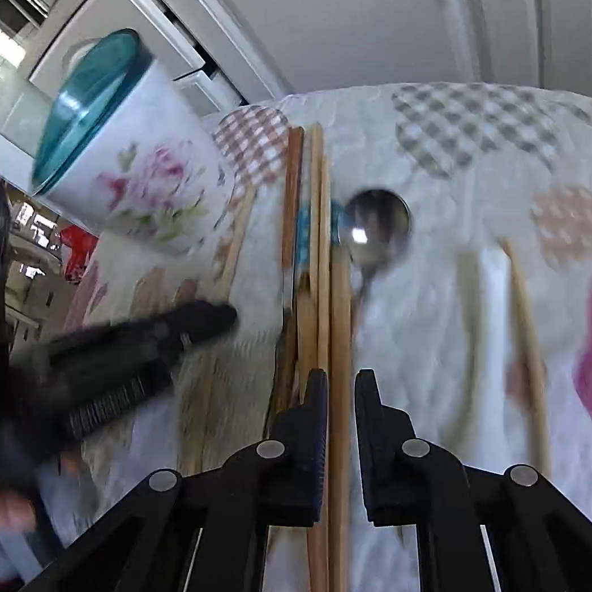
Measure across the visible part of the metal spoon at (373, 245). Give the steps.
Real span ≈ 3.0 cm
Edges: (349, 251), (408, 238)
Span in pixels = √((408 - 349)² + (251 - 238)²) = 60 px
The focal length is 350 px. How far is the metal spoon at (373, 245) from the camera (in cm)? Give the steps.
Depth = focal length × real span / span in pixels = 350 × 3.0 / 60 = 17.5 cm
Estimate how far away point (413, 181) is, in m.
0.184
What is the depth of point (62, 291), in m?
1.435
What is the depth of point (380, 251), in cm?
16.9
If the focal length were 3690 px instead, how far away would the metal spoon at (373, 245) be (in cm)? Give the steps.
Depth = focal length × real span / span in pixels = 3690 × 3.0 / 60 = 184.5 cm
